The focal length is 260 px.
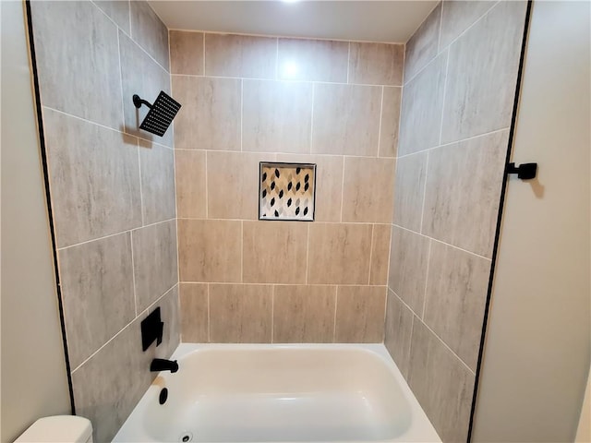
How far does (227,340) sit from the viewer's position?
1.69 meters

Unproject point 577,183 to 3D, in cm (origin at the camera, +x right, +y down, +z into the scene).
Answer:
(63, -9, 58)

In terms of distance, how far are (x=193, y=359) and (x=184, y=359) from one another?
0.06 metres

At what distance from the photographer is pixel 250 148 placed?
1510 mm

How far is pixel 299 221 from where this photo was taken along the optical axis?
1583 mm

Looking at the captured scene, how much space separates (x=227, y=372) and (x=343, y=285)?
0.92 m

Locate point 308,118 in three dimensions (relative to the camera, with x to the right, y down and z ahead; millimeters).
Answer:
(78, -599, 1503)

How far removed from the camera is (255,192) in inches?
60.9

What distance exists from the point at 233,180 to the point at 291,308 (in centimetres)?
88

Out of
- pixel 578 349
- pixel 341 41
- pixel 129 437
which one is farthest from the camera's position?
pixel 341 41

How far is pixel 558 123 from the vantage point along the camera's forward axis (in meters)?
0.62

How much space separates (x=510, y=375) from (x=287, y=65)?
164cm

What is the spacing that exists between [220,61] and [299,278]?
1342 mm

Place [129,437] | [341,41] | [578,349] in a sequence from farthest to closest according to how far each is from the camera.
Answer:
[341,41]
[129,437]
[578,349]

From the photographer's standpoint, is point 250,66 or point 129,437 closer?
point 129,437

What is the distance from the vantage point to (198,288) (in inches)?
63.8

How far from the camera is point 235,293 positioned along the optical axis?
1.63m

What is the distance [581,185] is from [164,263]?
5.31 feet

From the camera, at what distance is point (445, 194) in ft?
3.48

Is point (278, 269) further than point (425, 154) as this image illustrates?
Yes

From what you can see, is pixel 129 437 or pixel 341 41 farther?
pixel 341 41

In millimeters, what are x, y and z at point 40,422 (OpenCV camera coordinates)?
(-666, 524, 675)

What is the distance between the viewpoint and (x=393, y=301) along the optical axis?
1.56 metres
